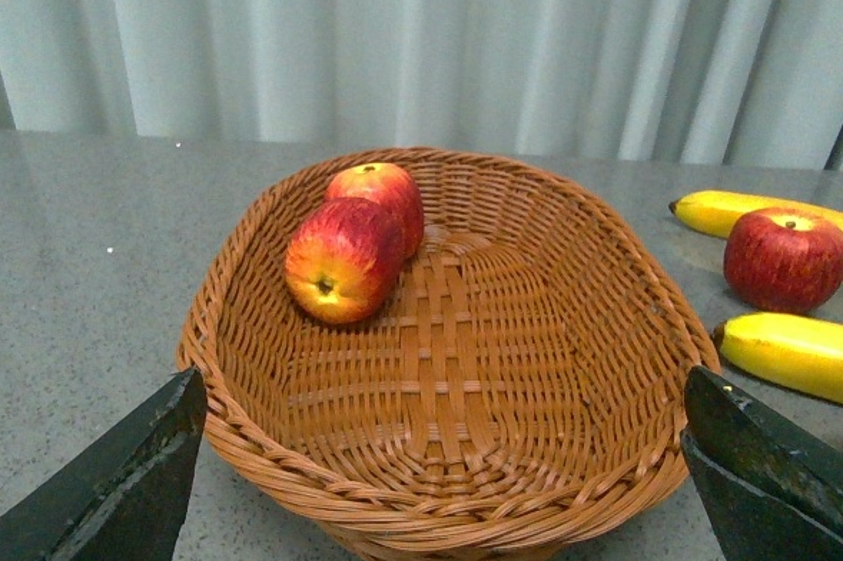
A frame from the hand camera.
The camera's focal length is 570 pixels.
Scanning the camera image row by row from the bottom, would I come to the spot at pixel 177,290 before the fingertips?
No
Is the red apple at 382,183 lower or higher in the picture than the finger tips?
Higher
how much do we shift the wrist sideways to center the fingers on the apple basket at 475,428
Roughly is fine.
Right by 0.04 metres
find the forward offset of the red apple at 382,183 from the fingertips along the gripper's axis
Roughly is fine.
0.26 metres
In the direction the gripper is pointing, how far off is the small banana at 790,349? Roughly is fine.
0.17 metres
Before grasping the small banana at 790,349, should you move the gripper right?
Yes
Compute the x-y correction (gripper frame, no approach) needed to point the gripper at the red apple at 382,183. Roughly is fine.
Left by 0.01 metres; down by 0.07 metres
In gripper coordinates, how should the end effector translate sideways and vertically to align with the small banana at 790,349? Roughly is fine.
Right by 0.22 metres; down by 0.13 metres
